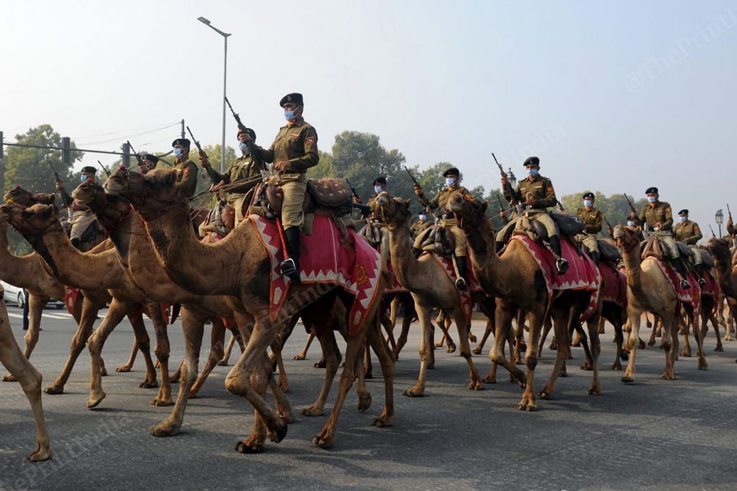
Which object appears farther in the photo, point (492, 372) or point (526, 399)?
point (492, 372)

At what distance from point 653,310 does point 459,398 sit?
4.81 meters

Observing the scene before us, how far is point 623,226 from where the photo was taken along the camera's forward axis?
1325cm

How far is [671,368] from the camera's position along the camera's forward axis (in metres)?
13.0

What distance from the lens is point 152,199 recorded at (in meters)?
6.89

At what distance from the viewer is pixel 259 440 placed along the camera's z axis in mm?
7399

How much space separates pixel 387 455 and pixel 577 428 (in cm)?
261

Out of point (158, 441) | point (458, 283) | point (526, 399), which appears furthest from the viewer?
point (458, 283)

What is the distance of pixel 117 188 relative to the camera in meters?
6.60

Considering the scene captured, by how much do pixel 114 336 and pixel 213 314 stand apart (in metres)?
12.4

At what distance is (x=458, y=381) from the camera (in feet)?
40.9

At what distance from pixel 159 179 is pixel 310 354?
10.4m

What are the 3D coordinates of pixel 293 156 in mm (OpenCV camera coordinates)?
(-833, -996, 8497)

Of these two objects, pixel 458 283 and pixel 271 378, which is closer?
pixel 271 378

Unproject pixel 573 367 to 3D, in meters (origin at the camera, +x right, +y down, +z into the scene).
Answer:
(4.02, 2.39, 14.82)

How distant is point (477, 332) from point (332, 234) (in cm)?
1732

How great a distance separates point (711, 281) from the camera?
17.9 meters

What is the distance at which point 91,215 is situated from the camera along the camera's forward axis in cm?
1178

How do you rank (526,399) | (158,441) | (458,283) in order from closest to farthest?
(158,441)
(526,399)
(458,283)

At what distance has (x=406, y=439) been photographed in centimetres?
812

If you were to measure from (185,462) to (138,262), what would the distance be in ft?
7.57

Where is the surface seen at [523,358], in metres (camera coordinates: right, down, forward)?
(3.36, 2.46, 16.38)
